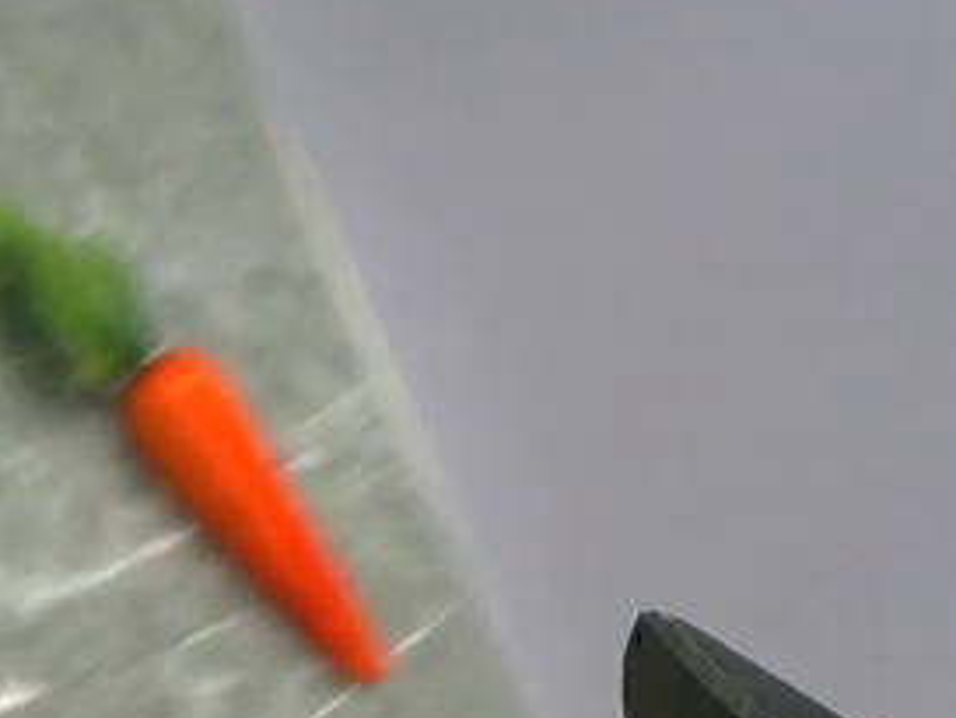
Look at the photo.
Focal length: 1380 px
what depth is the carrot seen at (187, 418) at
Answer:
~55.2 cm.
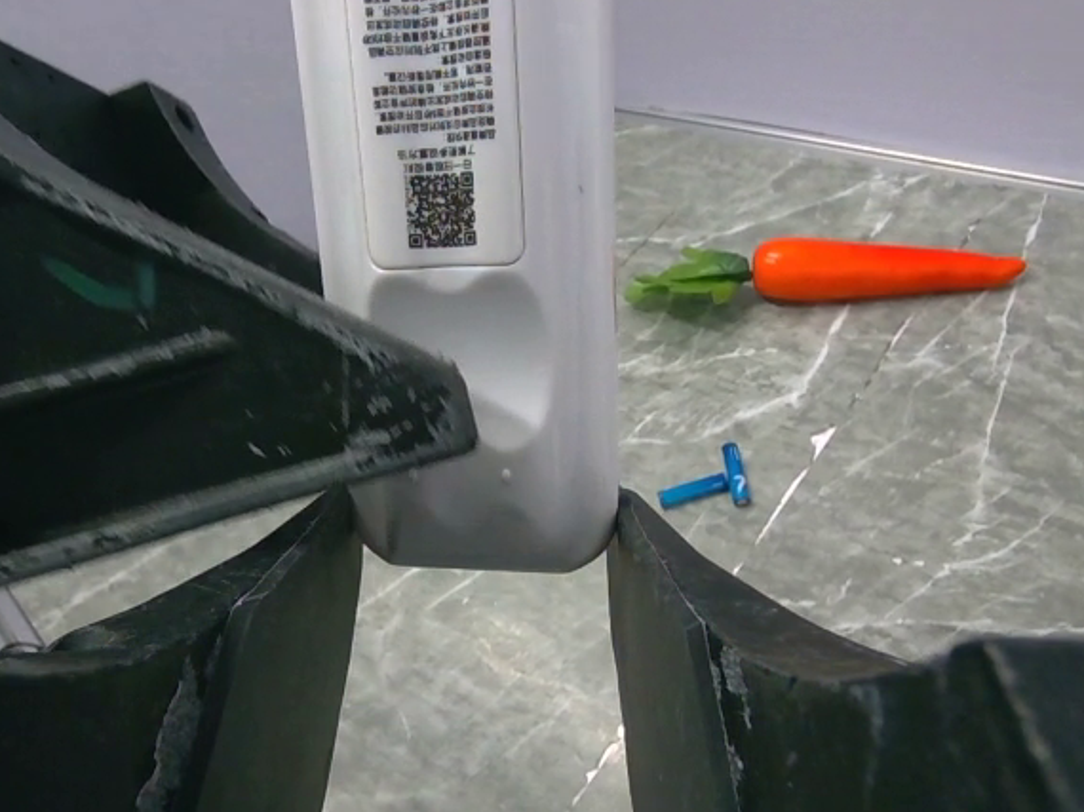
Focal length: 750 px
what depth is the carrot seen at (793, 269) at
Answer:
~52.9 cm.
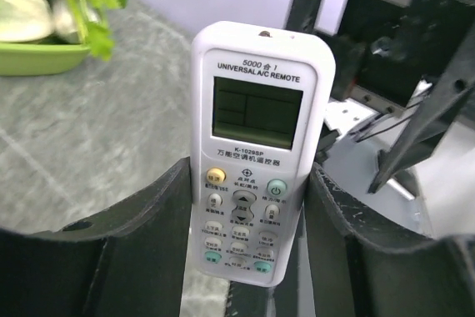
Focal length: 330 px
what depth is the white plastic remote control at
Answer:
~10.7 cm.
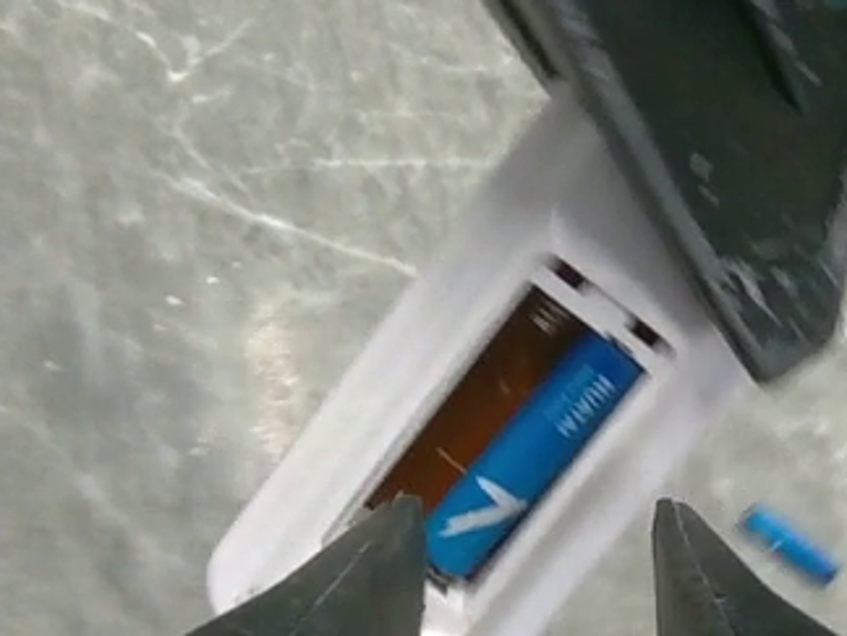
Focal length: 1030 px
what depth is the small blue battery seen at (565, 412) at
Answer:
~14.9 cm.
